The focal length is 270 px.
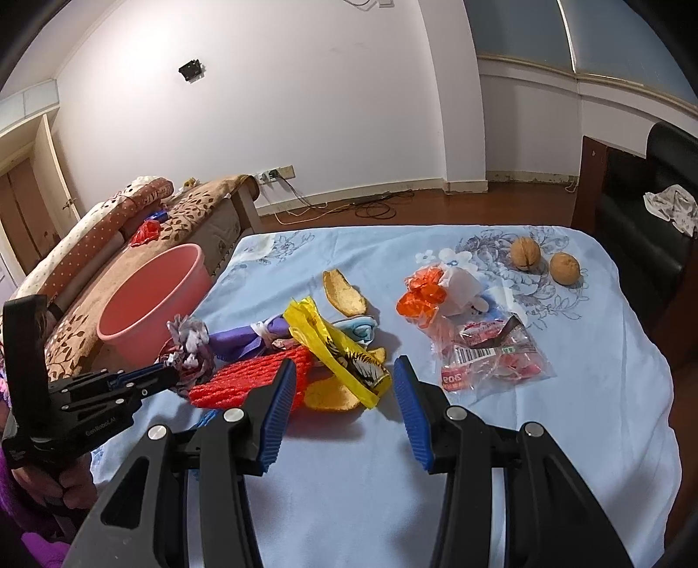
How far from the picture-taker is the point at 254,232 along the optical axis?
104.5 cm

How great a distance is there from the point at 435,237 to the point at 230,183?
0.87 m

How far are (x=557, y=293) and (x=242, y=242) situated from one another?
1.442 ft

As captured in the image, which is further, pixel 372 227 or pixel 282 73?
pixel 282 73

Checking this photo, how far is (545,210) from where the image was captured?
4.131 feet

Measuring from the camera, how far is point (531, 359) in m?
0.15

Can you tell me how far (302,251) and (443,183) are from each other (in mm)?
1572

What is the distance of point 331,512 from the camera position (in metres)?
0.13

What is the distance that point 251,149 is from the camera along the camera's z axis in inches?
60.38

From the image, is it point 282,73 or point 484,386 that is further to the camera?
point 282,73

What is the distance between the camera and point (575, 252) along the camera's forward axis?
0.747 feet

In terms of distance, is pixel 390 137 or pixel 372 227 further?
pixel 390 137

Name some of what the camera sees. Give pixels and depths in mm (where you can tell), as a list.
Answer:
- yellow wrapper (336, 345): 170 mm
- peel (345, 291): 269 mm
- clear packet (493, 358)

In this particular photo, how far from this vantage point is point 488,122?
1351 millimetres

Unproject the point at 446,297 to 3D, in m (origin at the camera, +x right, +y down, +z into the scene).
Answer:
(0.079, 0.001, 0.204)

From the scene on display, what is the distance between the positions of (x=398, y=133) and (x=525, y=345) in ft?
5.47

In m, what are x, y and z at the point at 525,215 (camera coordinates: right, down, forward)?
(1.034, -0.474, 1.256)

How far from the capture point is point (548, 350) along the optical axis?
0.17 meters
